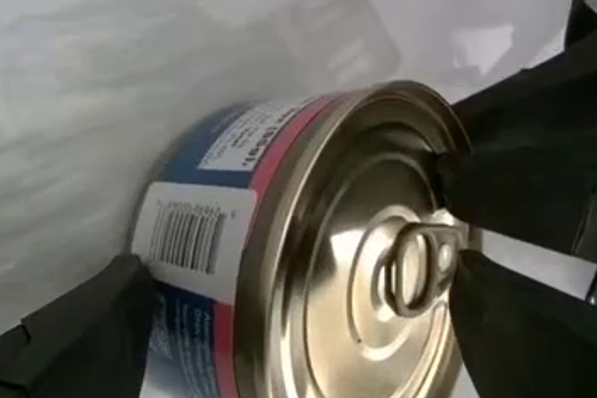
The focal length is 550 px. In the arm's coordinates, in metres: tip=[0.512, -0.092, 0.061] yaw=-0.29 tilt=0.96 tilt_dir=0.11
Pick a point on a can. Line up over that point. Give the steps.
Can: pixel (300, 240)
Where the gripper would land: (300, 281)
Error right in the picture ≈ -0.011 m
Error up in the picture ≈ 0.010 m
Picture right, in the arm's axes = (cos(yaw), sin(yaw)) = (cos(-0.29), sin(-0.29)) = (0.958, -0.286)
Picture up, in the arm's axes = (-sin(yaw), cos(yaw)) = (0.286, 0.958)
Move = error right · picture right + error up · picture up = -0.011 · (0.958, -0.286) + 0.010 · (0.286, 0.958) = (-0.008, 0.013) m
Target = tip + move = (0.512, -0.092) + (-0.008, 0.013) = (0.504, -0.079) m
Distance to move = √((-0.008)² + 0.013²) = 0.015 m
Already lined up (within 0.02 m)? 0.015 < 0.02, so yes
